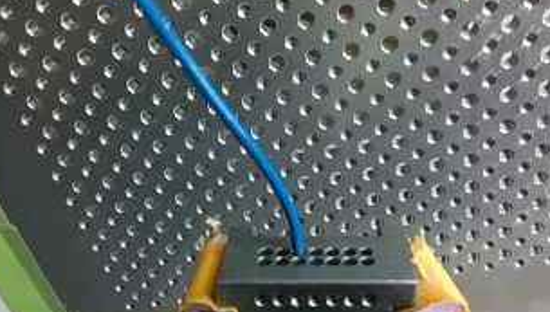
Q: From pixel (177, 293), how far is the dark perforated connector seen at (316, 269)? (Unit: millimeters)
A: As the crow flies, pixel (177, 293) to the dark perforated connector seen at (316, 269) is 306 mm.
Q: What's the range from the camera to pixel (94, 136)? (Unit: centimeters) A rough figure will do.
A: Seen from the camera, pixel (94, 136) lies at a depth of 33 cm.
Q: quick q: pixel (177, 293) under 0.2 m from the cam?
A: No
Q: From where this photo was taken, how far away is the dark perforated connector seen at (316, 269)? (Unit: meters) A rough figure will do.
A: The z-distance from the camera to the dark perforated connector seen at (316, 269) is 0.11 m.
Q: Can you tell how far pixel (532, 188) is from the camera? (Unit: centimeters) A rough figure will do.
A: From the lens, pixel (532, 188) is about 33 cm away.
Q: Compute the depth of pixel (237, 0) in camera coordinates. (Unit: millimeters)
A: The camera sees pixel (237, 0) at a depth of 277 mm.
